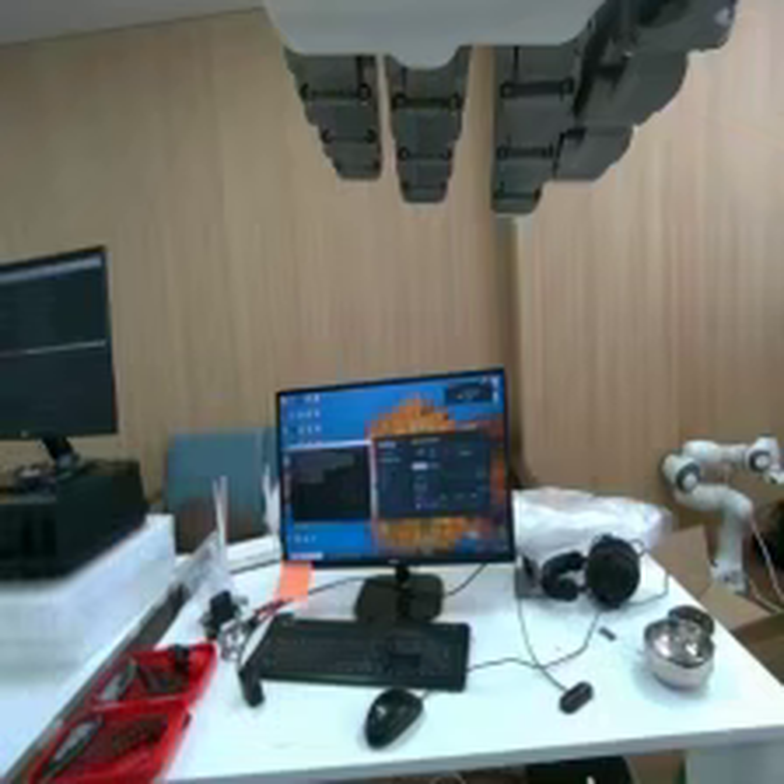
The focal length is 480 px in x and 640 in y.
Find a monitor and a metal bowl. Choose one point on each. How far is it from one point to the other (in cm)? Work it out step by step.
Monitor: pixel (397, 470), depth ≈ 111.5 cm
Metal bowl: pixel (680, 649), depth ≈ 81.4 cm
Offset in the image plane ≈ 52.3 cm
Depth offset = 111.5 - 81.4 = 30.1 cm
Distance = √(offset in the image plane² + depth offset²) = √(52.3² + 30.1²) = 60.3 cm
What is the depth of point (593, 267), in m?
2.55
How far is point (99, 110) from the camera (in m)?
2.77
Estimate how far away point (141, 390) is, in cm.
286.0
